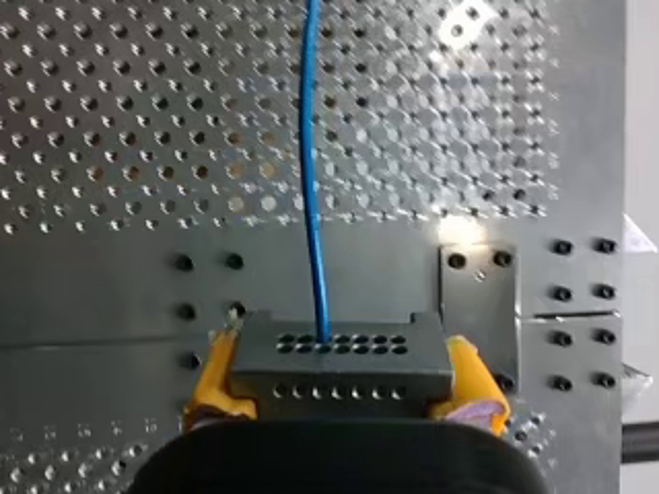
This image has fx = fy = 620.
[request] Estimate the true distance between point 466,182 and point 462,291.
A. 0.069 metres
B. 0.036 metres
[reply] A
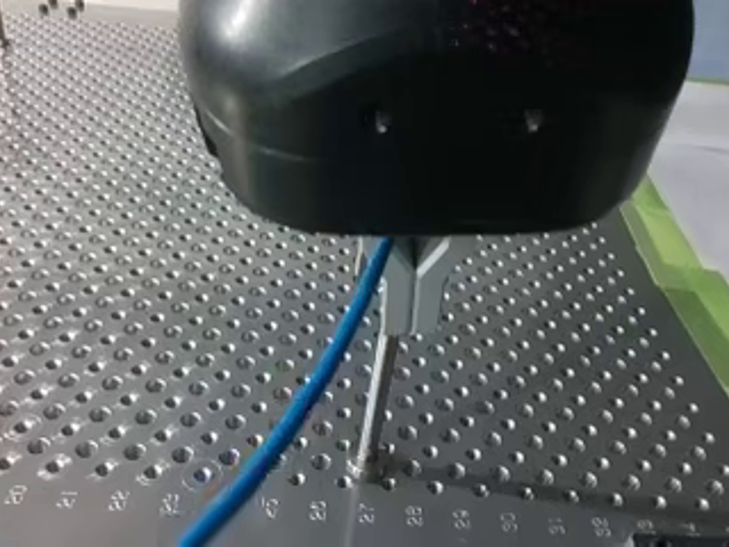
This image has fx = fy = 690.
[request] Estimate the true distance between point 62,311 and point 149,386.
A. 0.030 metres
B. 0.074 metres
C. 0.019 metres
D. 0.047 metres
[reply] B
